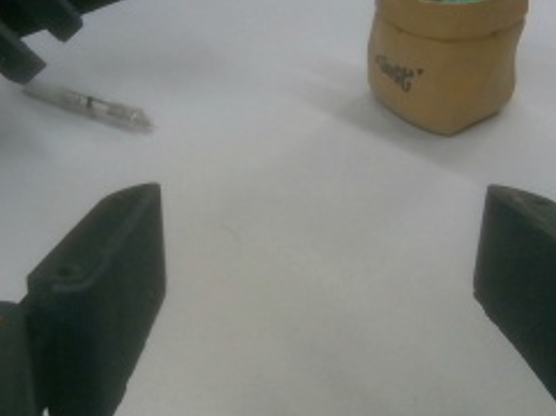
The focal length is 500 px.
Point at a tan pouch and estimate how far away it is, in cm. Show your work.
Position in the image: (442, 44)
Endpoints: (373, 29), (513, 53)
Size in the image = √((513 − 373)² + (53 − 29)²) = 142 px
True size ≈ 7.4 cm
Distance = focal length × true size / size in the image = 500 × 7.4 / 142 = 26.1 cm
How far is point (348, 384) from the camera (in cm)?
18.0
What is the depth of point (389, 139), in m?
0.285
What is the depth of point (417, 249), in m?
0.223
